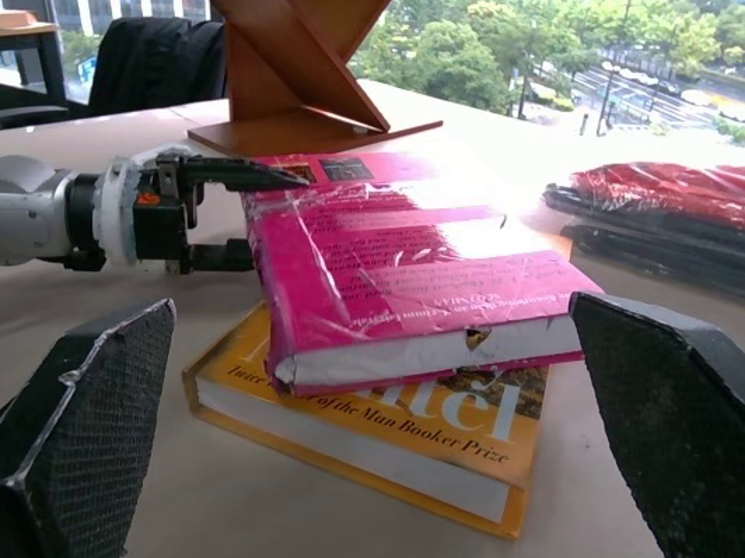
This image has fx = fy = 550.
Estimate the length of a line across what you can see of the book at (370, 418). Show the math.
Real size ~ 15.5 cm
Edges: (184, 378), (533, 454)
Apparent size = sqrt((533 - 184)**2 + (454 - 378)**2) = 357 px
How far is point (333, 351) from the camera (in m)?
0.223
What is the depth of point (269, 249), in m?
0.288
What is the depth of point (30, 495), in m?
0.058
